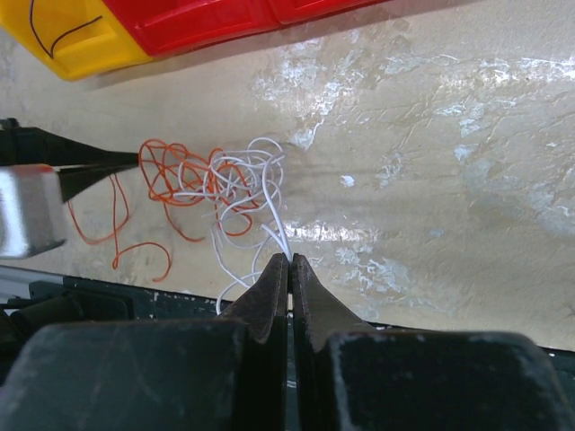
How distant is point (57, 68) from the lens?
0.324m

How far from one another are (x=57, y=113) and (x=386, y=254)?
398 mm

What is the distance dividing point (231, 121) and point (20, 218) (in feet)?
0.589

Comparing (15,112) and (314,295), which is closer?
(314,295)

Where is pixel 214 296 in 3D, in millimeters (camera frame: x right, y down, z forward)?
(-77, 72, 338)

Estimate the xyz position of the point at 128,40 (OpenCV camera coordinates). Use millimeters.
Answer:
(-131, -142, 275)

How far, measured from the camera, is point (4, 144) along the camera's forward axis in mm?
197

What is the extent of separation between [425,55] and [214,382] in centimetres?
24.2

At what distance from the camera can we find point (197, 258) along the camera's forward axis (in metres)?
0.340

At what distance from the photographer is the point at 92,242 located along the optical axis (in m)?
0.412

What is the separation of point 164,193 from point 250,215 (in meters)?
0.101

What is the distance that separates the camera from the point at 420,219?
9.44 inches

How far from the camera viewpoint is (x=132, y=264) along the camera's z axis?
386 millimetres

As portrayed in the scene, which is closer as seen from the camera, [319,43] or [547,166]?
[547,166]

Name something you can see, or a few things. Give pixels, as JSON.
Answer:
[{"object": "white cable", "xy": [278, 235]}]

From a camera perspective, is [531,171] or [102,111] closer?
[531,171]

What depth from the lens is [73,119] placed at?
1.284 ft

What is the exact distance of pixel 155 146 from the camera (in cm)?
33.9
